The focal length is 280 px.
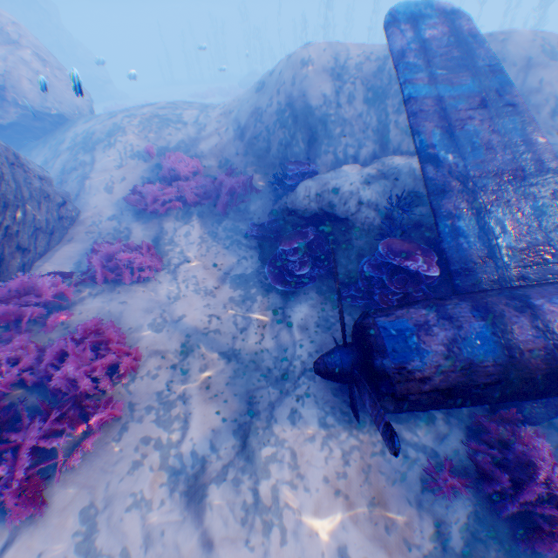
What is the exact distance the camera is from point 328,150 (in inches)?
309

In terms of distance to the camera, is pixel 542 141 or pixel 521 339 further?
pixel 542 141

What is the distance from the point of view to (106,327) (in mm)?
4723

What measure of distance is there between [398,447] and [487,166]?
4984 millimetres

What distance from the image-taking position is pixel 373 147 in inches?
297

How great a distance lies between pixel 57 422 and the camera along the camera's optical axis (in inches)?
144

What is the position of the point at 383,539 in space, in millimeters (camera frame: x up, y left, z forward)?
(-2849, -1141, 3055)

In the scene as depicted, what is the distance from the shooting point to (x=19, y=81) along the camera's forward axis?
36.4 ft

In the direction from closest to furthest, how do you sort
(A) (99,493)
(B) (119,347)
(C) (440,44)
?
(A) (99,493), (B) (119,347), (C) (440,44)

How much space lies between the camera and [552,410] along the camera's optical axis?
12.9 ft

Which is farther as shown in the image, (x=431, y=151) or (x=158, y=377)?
(x=431, y=151)

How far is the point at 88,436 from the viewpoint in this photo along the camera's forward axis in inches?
148

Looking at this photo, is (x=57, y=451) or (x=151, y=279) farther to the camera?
(x=151, y=279)

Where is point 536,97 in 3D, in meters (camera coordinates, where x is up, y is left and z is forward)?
(4.40, -6.23, 6.75)

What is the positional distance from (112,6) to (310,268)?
3321 inches

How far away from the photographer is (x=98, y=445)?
145 inches

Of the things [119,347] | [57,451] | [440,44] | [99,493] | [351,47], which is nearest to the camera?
[99,493]

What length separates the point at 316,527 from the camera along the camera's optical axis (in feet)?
10.3

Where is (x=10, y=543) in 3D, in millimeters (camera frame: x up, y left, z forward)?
(-2764, 2800, 2914)

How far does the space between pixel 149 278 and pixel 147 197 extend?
8.12ft

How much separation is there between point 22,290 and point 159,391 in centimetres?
323

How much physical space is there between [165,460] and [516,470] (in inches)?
166

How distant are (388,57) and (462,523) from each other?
32.5ft
